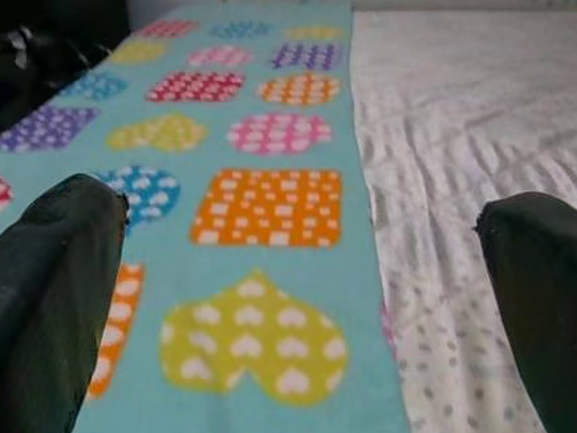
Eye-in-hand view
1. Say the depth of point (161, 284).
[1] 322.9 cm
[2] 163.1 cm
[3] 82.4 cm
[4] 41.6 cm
[4]
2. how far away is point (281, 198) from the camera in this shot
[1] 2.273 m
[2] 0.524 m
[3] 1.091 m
[2]
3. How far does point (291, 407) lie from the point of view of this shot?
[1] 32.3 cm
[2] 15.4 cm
[1]
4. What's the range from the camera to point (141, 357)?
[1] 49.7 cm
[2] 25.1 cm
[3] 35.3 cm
[3]
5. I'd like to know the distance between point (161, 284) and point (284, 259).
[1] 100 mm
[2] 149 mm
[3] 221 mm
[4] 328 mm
[1]
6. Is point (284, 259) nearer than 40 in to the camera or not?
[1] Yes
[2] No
[1]
